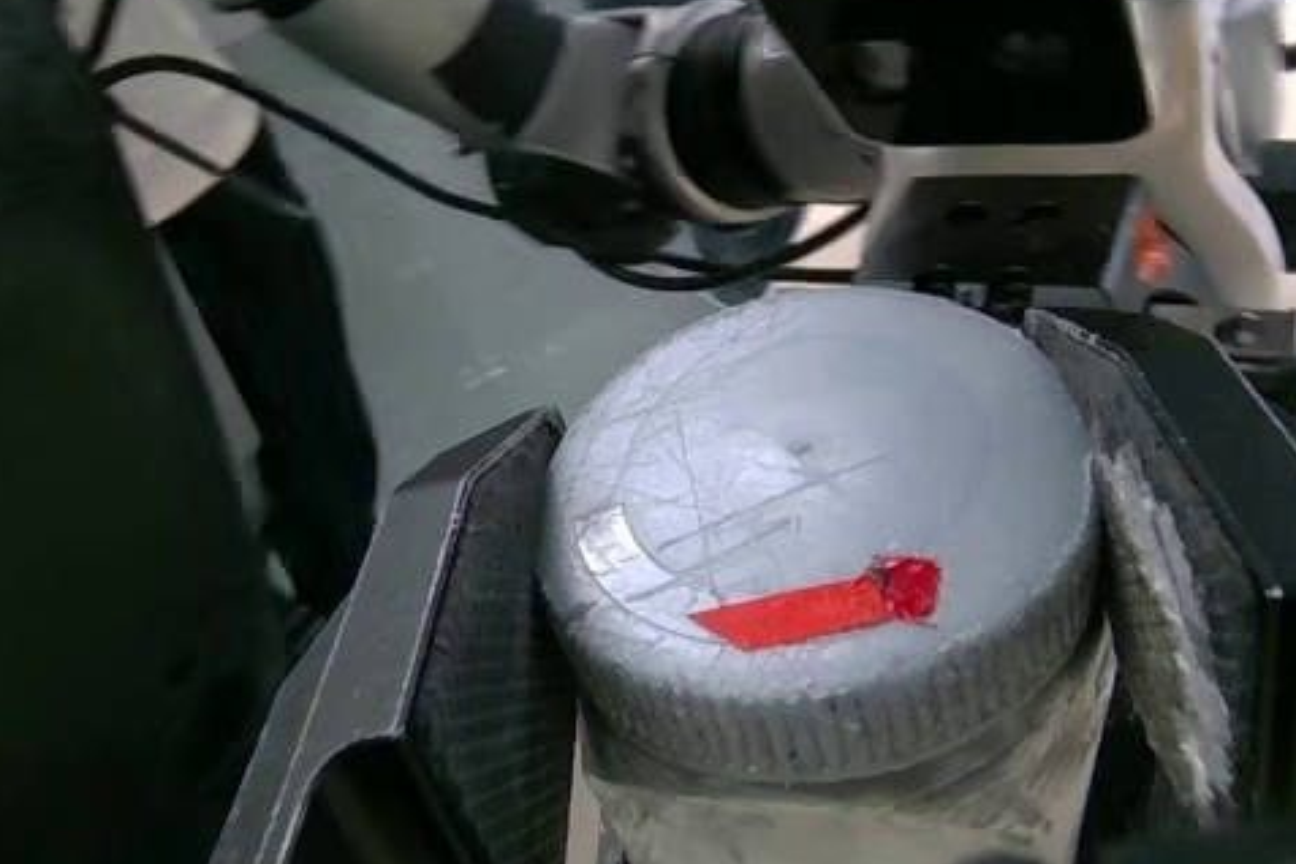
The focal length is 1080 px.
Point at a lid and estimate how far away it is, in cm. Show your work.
Pixel: (819, 444)
Opposite edges: (547, 535), (1096, 535)
Size in pixels = 1096 - 547 = 549 px
Actual size ≈ 4.2 cm
Depth = focal length × actual size / size in pixels = 1080 × 4.2 / 549 = 8.3 cm
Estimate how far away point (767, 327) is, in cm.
10.2
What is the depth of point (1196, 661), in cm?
6.6
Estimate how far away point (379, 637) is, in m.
0.068
